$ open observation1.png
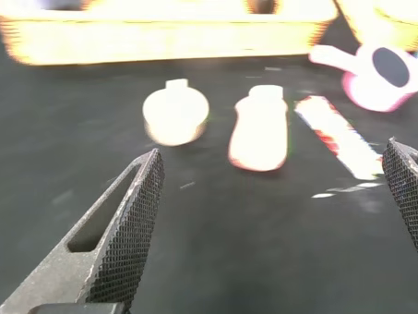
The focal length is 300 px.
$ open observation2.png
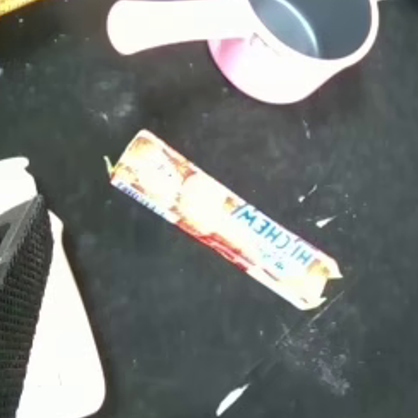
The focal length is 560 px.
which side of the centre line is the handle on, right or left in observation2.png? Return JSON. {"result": "left"}
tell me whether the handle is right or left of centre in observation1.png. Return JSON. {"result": "right"}
